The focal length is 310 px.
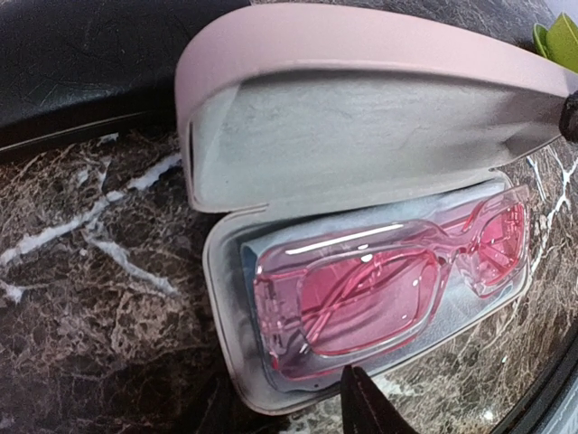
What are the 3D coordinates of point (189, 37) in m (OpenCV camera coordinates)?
(-0.029, -0.057, 0.084)

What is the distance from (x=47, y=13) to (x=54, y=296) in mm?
99

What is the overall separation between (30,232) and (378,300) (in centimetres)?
12.5

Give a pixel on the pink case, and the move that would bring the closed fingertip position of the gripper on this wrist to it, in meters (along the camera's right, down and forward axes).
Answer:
(221, 334), offset (-0.021, -0.019, -0.004)

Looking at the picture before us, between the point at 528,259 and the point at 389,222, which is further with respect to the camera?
the point at 528,259

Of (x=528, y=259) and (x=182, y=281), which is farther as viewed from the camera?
(x=528, y=259)

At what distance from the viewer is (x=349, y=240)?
0.298 ft

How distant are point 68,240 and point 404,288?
117mm

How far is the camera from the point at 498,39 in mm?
209

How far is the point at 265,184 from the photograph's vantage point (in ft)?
0.291

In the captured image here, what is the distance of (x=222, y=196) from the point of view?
8.8 centimetres

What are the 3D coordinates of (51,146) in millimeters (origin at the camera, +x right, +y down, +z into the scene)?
(-86, -27, 93)

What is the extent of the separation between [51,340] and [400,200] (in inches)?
5.29

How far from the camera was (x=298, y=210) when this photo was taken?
0.095m

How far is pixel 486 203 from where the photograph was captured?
0.361 feet

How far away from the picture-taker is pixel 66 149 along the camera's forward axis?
9.8 centimetres

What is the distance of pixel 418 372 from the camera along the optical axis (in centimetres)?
12.0

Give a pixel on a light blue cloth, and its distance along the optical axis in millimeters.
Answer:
(246, 258), 92 millimeters
